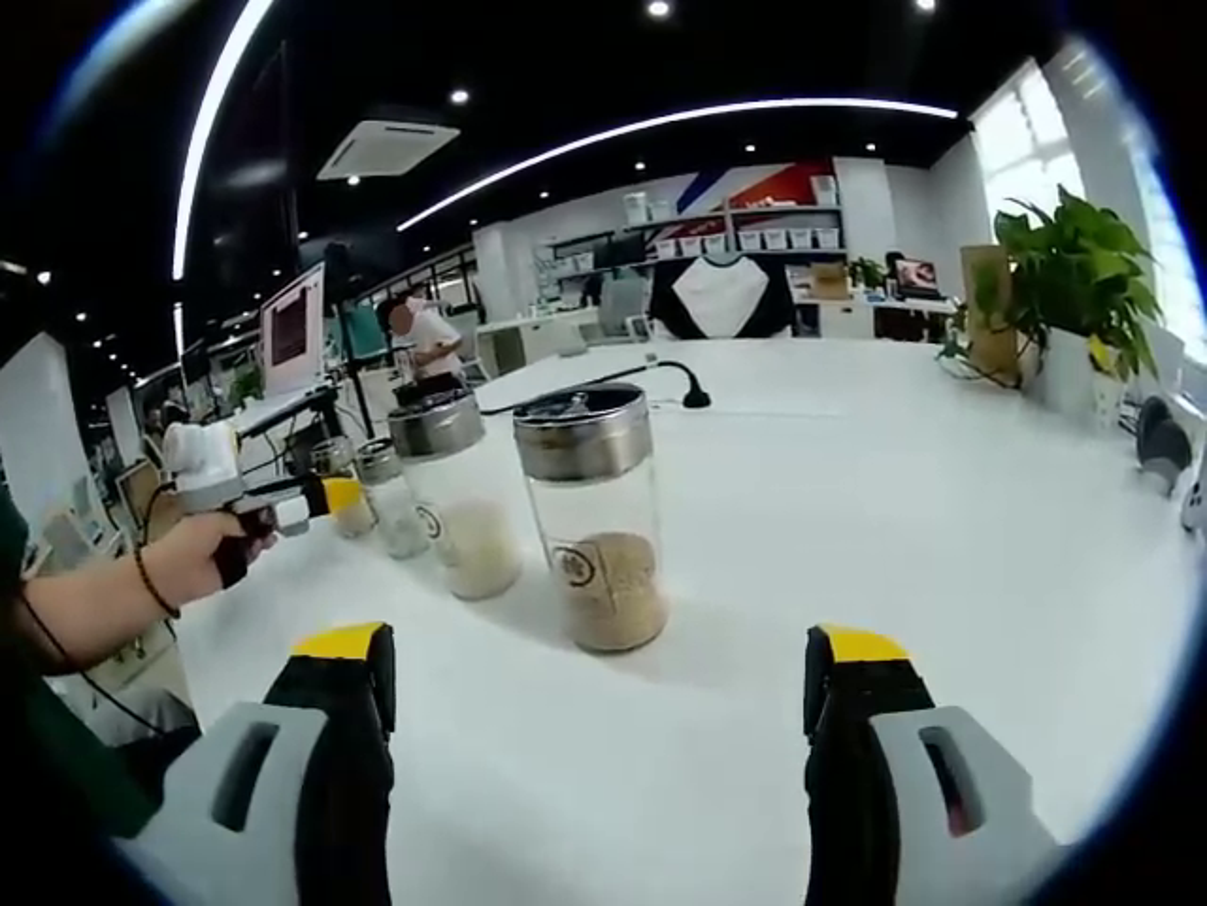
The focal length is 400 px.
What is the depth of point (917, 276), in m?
2.003
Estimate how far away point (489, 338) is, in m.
3.660
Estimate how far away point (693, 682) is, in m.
0.155
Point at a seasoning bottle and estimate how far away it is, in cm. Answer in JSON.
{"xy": [585, 438], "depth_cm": 13.9}
